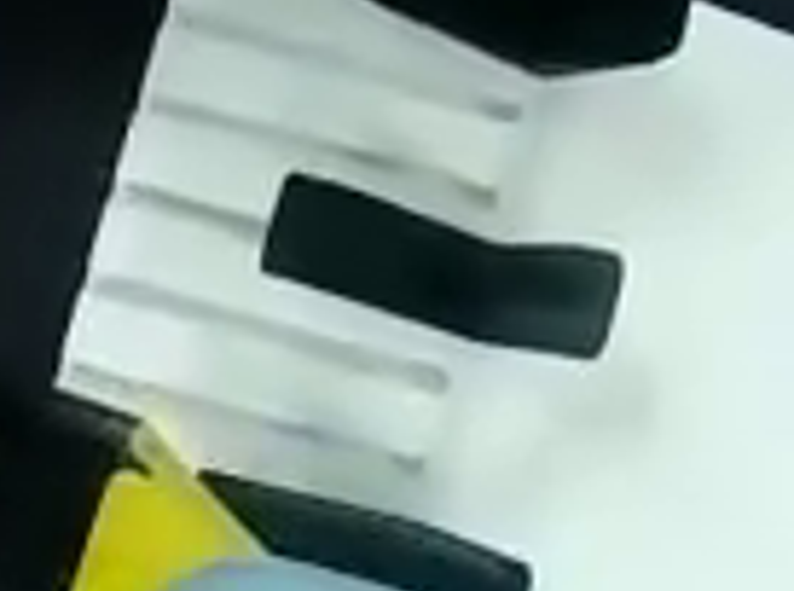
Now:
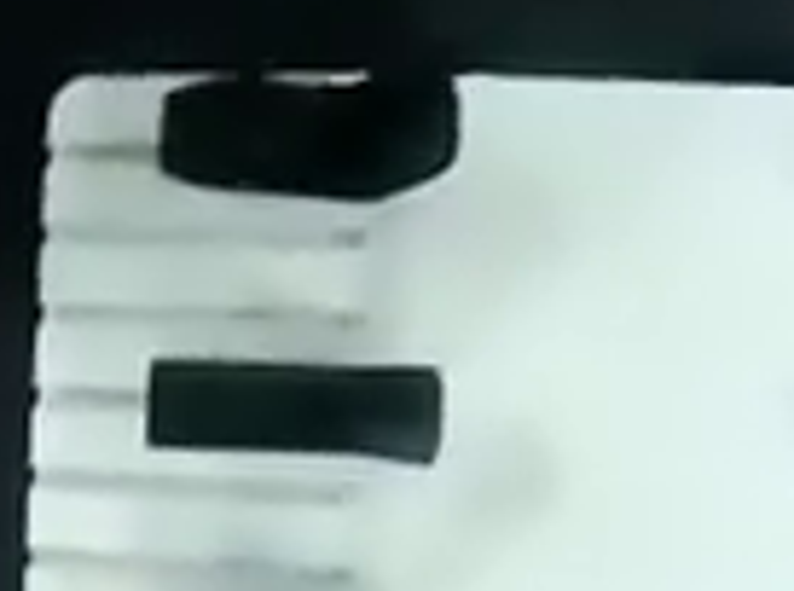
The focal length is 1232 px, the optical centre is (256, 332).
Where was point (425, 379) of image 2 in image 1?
[603, 265]
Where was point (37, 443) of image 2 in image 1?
[103, 243]
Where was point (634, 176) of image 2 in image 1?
[792, 133]
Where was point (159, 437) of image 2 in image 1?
[272, 262]
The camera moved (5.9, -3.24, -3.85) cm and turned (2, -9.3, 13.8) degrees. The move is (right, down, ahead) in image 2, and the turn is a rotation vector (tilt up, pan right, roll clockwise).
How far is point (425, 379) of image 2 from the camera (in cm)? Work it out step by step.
In image 1: (603, 265)
Lens distortion: too large to triangulate
Depth by eye ≈ 24.4 cm
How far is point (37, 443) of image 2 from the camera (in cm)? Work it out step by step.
In image 1: (103, 243)
Lens distortion: small
Corrected for the turn = (103, 243) rotated by (-2, 9.3, -13.8) degrees = (290, 301)
Disparity in x = 290 − 37 = 253 px
Pixels from centre = 290 − 256 = 34 px
Depth = (focal length × move right − pixels from centre × move ahead) ÷ disparity = (1232 × 5.9 − 34 × (-3.85)) ÷ 253 = (7268.8 − (-130.9)) ÷ 253 = 7399.7 ÷ 253 = 29.2 cm
